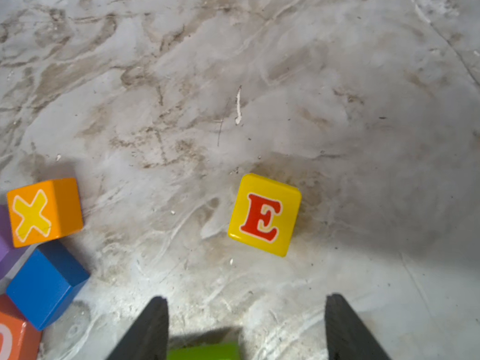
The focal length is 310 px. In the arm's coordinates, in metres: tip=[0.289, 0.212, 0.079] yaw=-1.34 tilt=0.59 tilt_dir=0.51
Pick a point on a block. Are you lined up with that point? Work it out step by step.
Block: at (267, 200)
Going straight down, the gripper lands at: (272, 255)
Error right in the picture ≈ 0.001 m
Error up in the picture ≈ 0.029 m
Picture right, in the arm's axes = (cos(yaw), sin(yaw)) = (cos(-1.34), sin(-1.34)) = (0.229, -0.973)
Picture up, in the arm's axes = (-sin(yaw), cos(yaw)) = (0.973, 0.229)
Move = error right · picture right + error up · picture up = 0.001 · (0.229, -0.973) + 0.029 · (0.973, 0.229) = (0.028, 0.006) m
Target = tip + move = (0.289, 0.212) + (0.028, 0.006) = (0.317, 0.218) m
Length of the move = √(0.028² + 0.006²) = 0.029 m
Lined up (within 0.02 m)? 0.029 ≥ 0.02, so no
